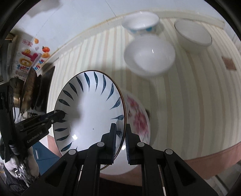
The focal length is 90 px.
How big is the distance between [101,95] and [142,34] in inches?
8.25

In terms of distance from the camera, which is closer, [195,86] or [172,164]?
[172,164]

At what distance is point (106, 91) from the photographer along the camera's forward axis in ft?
0.47

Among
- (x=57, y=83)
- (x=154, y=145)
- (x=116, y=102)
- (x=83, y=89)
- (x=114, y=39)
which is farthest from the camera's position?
(x=57, y=83)

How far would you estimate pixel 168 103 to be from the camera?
7.59 inches

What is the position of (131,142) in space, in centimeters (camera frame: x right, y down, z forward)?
(1.1, 3.5, 7.7)

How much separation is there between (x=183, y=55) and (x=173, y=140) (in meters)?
0.23

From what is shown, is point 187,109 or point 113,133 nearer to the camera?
point 113,133

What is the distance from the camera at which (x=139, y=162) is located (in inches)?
2.36

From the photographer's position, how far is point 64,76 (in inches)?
14.72

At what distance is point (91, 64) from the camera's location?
0.31 meters

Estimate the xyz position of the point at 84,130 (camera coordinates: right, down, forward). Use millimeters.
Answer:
(-63, 51, 154)

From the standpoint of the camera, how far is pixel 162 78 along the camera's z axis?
0.21m

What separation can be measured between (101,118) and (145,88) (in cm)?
13.2

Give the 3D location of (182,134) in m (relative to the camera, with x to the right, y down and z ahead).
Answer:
(0.144, 0.073, 0.167)

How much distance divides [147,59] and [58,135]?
0.28m

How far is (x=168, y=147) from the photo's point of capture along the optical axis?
17.5 cm

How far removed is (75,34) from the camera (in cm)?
33.0

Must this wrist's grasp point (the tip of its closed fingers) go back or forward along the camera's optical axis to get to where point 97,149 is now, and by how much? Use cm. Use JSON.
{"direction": "back", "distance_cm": 6.1}

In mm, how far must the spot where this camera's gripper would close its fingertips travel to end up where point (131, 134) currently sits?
44

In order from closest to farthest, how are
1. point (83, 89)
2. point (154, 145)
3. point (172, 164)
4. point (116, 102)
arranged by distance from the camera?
point (172, 164), point (116, 102), point (83, 89), point (154, 145)

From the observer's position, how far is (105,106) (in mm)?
143

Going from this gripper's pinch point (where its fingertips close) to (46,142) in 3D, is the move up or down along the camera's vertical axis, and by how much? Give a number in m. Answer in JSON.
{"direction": "down", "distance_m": 0.185}

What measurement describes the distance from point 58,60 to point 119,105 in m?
0.57

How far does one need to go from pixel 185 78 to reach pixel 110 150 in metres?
0.23

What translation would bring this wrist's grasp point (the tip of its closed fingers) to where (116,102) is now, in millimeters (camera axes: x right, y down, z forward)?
(-6, -37, 4)
